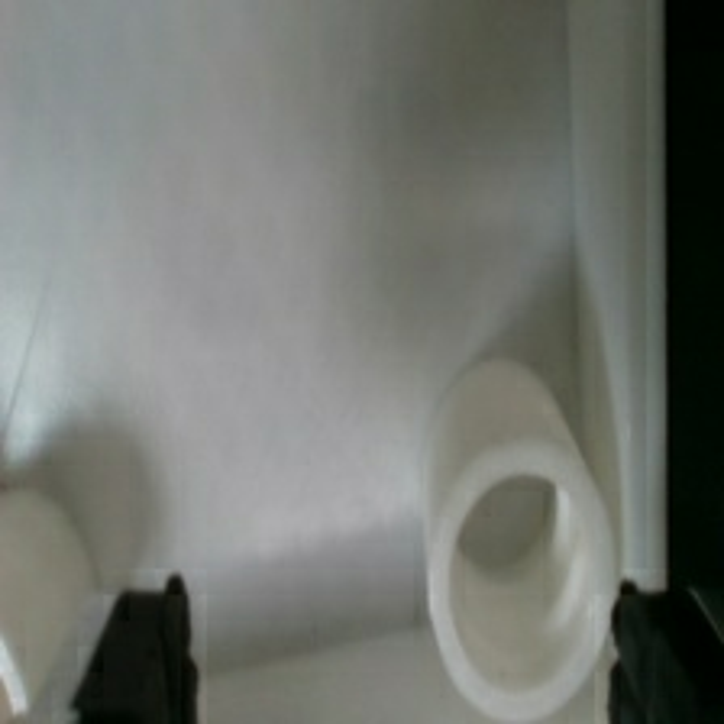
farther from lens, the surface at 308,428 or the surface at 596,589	surface at 308,428
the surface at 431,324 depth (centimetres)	11
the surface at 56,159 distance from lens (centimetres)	11
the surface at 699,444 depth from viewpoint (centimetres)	12
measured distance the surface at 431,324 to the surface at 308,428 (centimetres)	3
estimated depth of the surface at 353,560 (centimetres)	12
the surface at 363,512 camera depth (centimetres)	12
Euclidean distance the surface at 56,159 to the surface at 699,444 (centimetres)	14
